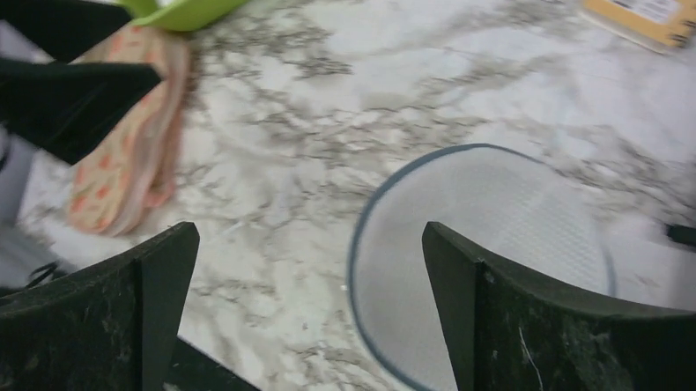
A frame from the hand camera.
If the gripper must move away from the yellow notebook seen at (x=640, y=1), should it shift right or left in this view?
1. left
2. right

1

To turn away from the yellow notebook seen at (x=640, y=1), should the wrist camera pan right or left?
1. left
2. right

1

